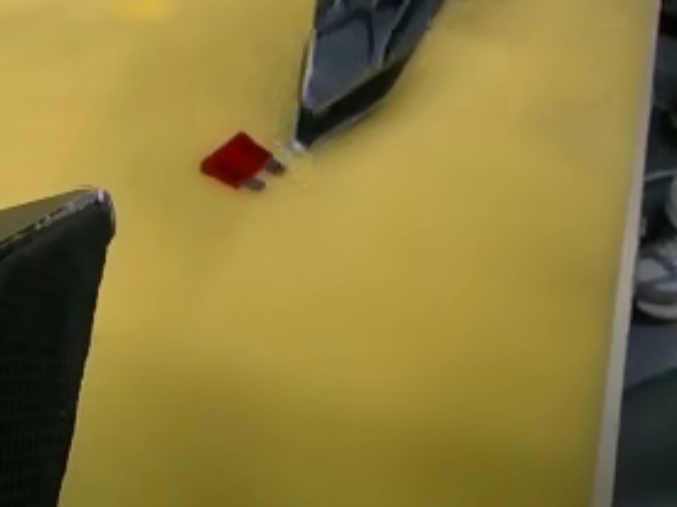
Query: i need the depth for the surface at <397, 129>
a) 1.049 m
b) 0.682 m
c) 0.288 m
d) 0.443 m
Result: c
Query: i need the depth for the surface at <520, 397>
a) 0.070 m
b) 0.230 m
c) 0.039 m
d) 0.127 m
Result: b
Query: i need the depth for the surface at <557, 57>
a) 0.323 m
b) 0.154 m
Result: a
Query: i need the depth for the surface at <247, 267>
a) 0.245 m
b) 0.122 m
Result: a
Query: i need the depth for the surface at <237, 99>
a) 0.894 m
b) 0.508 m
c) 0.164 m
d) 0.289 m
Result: d
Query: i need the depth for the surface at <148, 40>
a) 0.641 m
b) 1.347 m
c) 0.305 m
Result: c
